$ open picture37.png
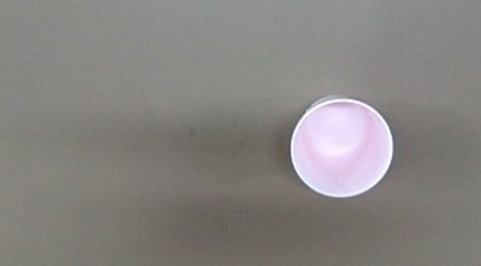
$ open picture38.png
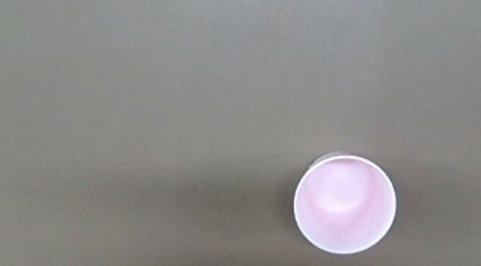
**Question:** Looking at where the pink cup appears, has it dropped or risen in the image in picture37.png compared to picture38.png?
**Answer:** risen

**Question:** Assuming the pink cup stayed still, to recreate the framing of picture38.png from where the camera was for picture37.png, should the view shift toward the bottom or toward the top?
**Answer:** toward the top

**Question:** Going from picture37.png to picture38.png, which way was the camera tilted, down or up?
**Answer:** up

